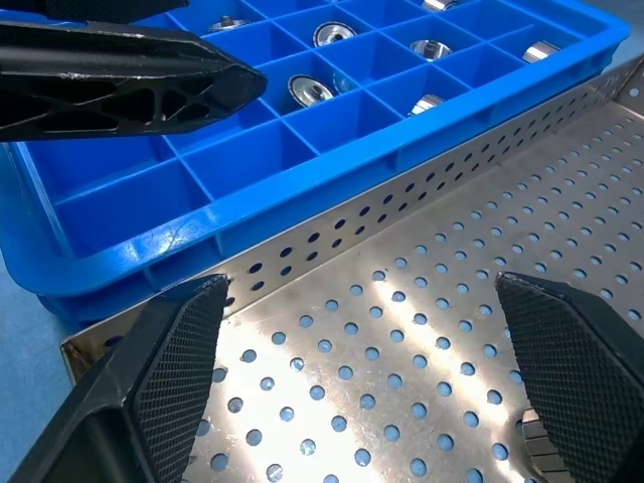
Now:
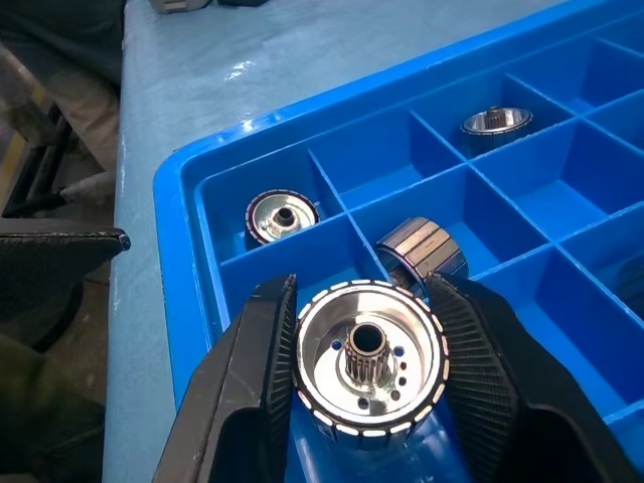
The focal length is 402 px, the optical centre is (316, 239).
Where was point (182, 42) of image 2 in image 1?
out of view
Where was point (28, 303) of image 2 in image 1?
on the gripper
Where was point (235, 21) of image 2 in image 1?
out of view
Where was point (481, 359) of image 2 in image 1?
on the gripper
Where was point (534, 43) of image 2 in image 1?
out of view
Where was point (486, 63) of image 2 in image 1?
out of view
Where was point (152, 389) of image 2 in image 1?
out of view
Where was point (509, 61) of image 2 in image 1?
out of view
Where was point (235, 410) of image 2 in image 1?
on the gripper
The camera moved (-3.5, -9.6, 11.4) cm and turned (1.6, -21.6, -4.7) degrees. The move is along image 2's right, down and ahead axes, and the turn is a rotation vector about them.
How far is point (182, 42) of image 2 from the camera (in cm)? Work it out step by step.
Same point in image 1: out of view, so can't triangulate
Depth ≈ 44.7 cm
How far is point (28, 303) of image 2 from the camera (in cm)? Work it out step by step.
Same point in image 1: it moves with the camera, so can't triangulate
Depth ≈ 9.9 cm
